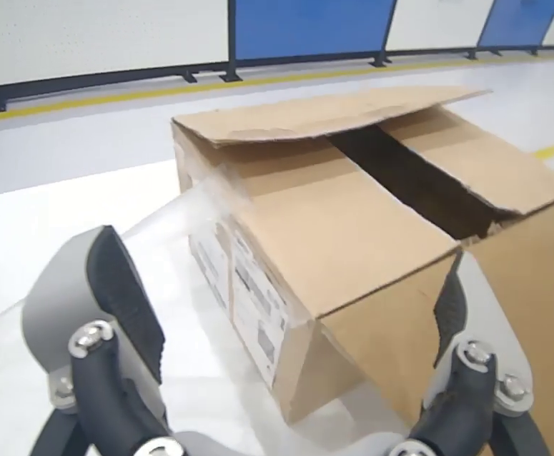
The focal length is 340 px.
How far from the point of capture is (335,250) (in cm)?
20.8

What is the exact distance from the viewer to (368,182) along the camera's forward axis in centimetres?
26.0

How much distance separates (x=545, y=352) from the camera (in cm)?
16.4

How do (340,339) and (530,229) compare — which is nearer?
(340,339)

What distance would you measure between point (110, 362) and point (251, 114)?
0.845 ft

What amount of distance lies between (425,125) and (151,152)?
1.674m

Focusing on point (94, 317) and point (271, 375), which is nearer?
point (94, 317)

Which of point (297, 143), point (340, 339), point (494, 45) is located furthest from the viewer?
point (494, 45)

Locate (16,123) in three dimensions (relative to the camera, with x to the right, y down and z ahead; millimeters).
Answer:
(-1454, -582, 1887)

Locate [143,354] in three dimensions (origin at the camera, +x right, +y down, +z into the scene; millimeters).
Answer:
(-38, 36, 95)

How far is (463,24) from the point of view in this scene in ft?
11.022

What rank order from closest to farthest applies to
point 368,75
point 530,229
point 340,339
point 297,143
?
point 340,339 < point 530,229 < point 297,143 < point 368,75

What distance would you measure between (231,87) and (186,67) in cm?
33.7

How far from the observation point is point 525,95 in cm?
302.8

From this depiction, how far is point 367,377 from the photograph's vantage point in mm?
150

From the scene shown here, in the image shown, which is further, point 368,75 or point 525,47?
point 525,47

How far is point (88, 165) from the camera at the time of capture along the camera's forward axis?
5.438ft

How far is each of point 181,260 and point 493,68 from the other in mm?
4302

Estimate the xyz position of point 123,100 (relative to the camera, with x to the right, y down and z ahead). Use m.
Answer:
(-0.983, -0.819, 2.198)

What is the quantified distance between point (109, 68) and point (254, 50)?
40.95 inches

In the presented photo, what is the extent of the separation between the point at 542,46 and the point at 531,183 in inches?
213.52

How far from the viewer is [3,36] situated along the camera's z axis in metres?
1.831

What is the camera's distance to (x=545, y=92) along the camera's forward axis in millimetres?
3133
